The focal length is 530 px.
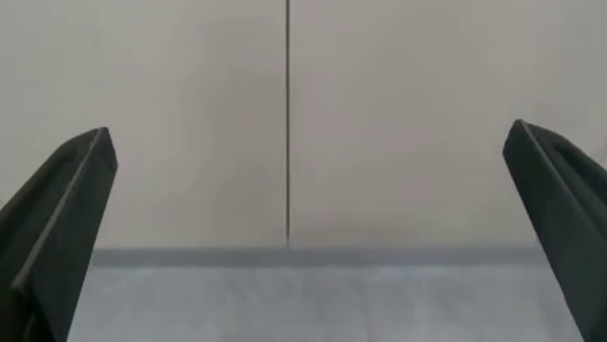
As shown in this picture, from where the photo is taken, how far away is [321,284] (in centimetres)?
80.3

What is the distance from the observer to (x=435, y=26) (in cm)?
51.7

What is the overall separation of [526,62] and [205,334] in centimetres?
53.7

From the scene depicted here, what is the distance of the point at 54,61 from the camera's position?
0.512 m

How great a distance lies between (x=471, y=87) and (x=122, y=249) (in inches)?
21.02

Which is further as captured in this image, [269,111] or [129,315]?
[129,315]

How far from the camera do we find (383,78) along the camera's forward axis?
1.815ft

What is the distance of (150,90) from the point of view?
0.542 meters

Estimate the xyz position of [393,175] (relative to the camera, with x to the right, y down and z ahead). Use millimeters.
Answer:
(106, 4, 648)

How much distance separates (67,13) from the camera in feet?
1.576

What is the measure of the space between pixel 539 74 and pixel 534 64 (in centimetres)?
1.5

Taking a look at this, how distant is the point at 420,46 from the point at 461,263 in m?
0.427

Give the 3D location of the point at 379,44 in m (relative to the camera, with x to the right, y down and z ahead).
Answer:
(0.074, -0.124, 0.524)

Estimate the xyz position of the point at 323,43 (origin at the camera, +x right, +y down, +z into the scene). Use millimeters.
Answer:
(18, -125, 519)

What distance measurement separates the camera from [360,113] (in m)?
0.581

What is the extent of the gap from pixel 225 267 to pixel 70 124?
1.130 ft

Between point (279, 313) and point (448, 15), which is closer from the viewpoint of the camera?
point (448, 15)

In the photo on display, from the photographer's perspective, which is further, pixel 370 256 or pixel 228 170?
pixel 370 256

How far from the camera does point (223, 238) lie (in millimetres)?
702

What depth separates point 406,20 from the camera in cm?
50.9

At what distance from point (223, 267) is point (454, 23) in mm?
495
